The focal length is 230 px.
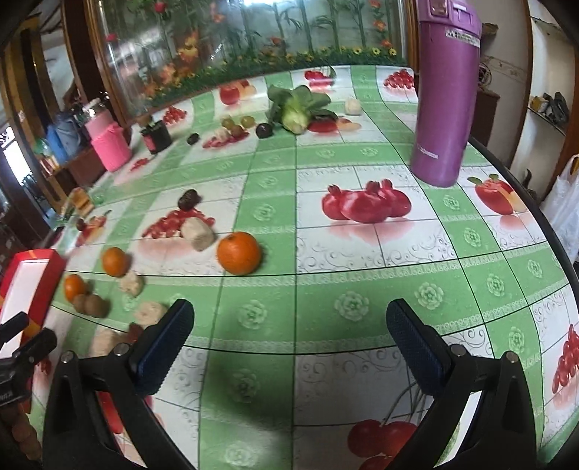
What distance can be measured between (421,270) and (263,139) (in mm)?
295

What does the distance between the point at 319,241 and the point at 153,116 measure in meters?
0.600

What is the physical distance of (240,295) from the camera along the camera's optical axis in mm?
161

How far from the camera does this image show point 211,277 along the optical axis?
174 millimetres

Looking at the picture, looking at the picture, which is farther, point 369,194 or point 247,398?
point 369,194

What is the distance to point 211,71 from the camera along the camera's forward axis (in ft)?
3.240

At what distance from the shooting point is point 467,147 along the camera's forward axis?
26.2cm

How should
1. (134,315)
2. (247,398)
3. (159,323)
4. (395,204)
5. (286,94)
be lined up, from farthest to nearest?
(286,94) → (395,204) → (134,315) → (247,398) → (159,323)

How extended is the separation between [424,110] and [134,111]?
157.4 centimetres

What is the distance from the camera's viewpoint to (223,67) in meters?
0.982

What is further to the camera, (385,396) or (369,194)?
(369,194)

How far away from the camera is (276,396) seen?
10.8 centimetres

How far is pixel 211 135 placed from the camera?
1.304 ft

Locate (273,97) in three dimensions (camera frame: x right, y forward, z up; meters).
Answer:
(-0.026, 0.329, 0.229)

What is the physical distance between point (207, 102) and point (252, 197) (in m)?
0.401

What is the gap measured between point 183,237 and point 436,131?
27.4 cm

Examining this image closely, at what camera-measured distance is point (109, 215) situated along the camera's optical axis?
10.87 inches

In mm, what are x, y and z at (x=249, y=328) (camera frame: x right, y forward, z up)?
(-27, 141, -62)

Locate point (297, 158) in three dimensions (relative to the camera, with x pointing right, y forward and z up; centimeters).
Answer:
(1.0, 27.7, 9.6)

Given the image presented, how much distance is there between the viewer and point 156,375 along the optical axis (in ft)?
0.199

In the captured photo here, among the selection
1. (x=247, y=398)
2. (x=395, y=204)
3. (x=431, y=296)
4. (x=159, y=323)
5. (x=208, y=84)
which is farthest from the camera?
(x=208, y=84)
